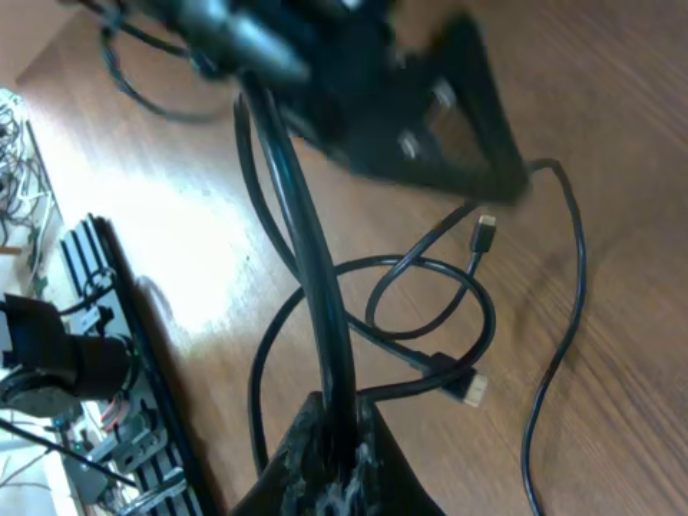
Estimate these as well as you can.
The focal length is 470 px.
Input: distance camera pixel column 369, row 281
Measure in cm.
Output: About 41.8 centimeters from the camera.
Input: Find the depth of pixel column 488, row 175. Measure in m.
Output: It's 0.192 meters away.
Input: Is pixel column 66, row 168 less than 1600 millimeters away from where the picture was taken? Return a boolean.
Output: true
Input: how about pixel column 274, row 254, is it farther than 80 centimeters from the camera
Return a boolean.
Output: false
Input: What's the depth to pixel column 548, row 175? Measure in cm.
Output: I'd estimate 37.6 centimeters.
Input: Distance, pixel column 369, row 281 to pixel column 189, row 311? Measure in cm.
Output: Around 20.2 centimeters.
